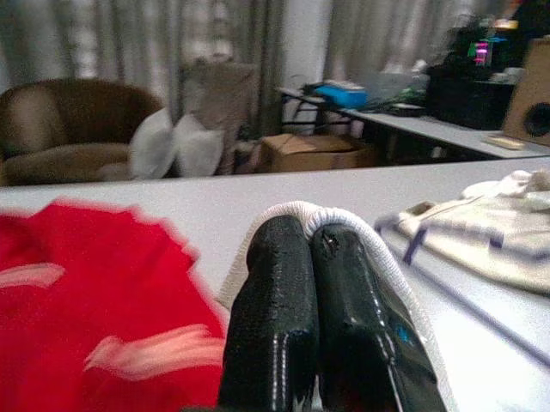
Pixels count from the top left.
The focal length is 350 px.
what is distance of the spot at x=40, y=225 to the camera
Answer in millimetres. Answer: About 337 millimetres
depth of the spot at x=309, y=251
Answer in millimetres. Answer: About 81 millimetres
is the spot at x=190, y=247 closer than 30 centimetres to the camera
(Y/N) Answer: N
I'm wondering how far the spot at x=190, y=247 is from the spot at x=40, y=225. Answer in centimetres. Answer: About 14.8 centimetres
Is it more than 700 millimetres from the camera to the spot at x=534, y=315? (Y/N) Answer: N
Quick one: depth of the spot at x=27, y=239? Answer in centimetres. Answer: About 32.7 centimetres
